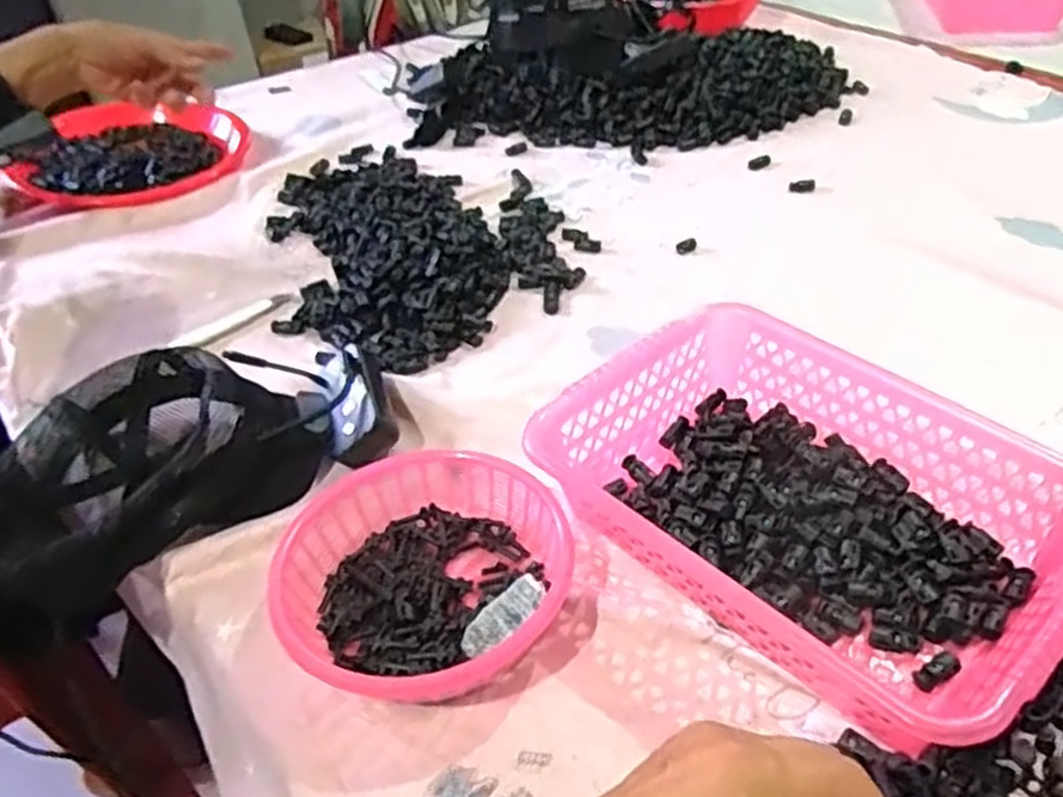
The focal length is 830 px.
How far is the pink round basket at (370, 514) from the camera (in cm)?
49.4
